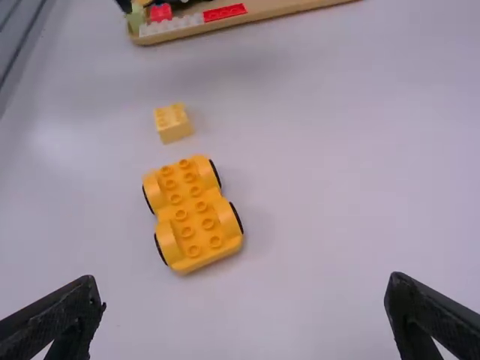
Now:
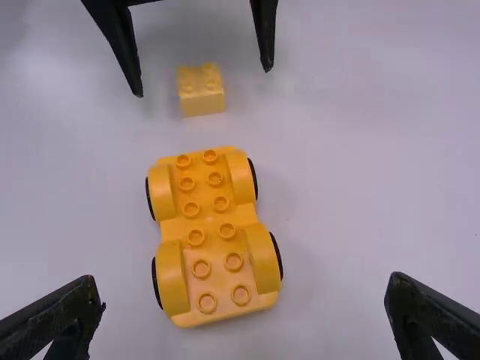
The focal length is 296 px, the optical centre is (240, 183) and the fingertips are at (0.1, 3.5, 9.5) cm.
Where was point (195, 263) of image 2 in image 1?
[182, 230]
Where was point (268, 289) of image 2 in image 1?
[233, 235]
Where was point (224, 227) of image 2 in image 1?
[199, 205]
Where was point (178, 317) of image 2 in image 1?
[175, 264]
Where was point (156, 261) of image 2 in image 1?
[156, 234]
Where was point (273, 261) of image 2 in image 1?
[232, 218]
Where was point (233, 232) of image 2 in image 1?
[205, 206]
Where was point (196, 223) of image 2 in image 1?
[180, 206]
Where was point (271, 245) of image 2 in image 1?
[230, 209]
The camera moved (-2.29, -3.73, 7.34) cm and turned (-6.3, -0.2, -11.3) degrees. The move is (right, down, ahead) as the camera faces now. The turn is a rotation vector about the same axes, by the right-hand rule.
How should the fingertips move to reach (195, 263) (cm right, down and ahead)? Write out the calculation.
In image 1: (182, 230)
Lens distortion: small
Without the rotation = (182, 230) rotated by (6.3, 0.2, 11.3) degrees = (179, 185)
Disparity in y = 185 - 263 = -78 px
Pixels from centre = 185 - 183 = 2 px
Depth = (focal length · move down - pixels from centre · move ahead) / disparity = (296 · (-3.73) - 2 · 7.34) / (-78) = (-1104.08 - 14.68) / (-78) = -1118.76 / (-78) = 14.3 cm
Right of the camera = (x - centre x) · depth / focal length = (195 - 240) · 14.3 / 296 = -2.2 cm
Down from the camera = (y - centre y) · depth / focal length = (263 - 183) · 14.3 / 296 = 3.9 cm
Offset = (right, down, depth) - fingertips = (-2.2, 3.9, 14.3) - (0.1, 3.5, 9.5) = (-2.3, 0.4, 4.8) cm
Between the fingers? no
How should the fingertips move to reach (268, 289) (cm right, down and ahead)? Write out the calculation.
In image 1: (233, 235)
Lens distortion: small
Without the rotation = (233, 235) rotated by (6.3, 0.2, 11.3) degrees = (227, 200)
Disparity in y = 200 - 289 = -89 px
Pixels from centre = 200 - 183 = 17 px
Depth = (focal length · move down - pixels from centre · move ahead) / disparity = (296 · (-3.73) - 17 · 7.34) / (-89) = (-1104.08 - 124.78) / (-89) = -1228.86 / (-89) = 13.8 cm
Right of the camera = (x - centre x) · depth / focal length = (268 - 240) · 13.8 / 296 = 1.3 cm
Down from the camera = (y - centre y) · depth / focal length = (289 - 183) · 13.8 / 296 = 4.9 cm
Offset = (right, down, depth) - fingertips = (1.3, 4.9, 13.8) - (0.1, 3.5, 9.5) = (1.2, 1.4, 4.3) cm
Between the fingers? no
